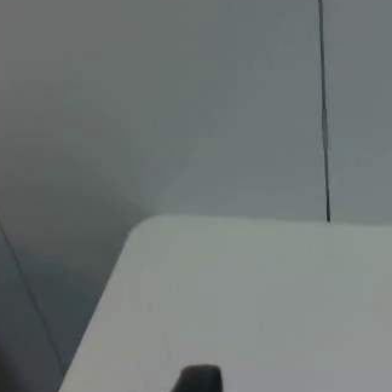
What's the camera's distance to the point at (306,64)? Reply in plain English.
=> From where the picture was taken, the point at (306,64) is about 26.5 in away.
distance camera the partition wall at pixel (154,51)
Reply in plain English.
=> Relative to the camera, the partition wall at pixel (154,51) sits at a depth of 27.7 in.
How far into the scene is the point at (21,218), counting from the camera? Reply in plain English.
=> Measured from the camera, the point at (21,218) is 35.7 in away.
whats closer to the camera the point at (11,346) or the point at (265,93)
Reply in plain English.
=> Of the point at (11,346) and the point at (265,93), the camera is closer to the point at (265,93).
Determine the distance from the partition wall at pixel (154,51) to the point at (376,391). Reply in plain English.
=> The real-world distance between the partition wall at pixel (154,51) and the point at (376,391) is approximately 14.4 in.
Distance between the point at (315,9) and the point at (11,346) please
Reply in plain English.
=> A string stretched from the point at (315,9) to the point at (11,346) would measure 27.7 in.
